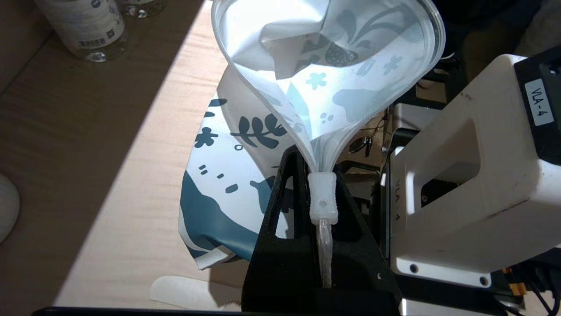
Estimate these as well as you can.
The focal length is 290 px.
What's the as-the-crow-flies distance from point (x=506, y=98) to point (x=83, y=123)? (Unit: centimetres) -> I'd say 40.7 cm.
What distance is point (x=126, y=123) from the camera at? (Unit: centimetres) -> Roughly 31.0 cm from the viewpoint.
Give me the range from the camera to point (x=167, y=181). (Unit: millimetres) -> Approximately 289 mm.
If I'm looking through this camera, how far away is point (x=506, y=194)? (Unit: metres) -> Looks like 0.218 m.
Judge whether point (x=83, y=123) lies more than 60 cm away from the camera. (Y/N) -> N
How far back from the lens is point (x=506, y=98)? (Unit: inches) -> It's about 9.3 in away.
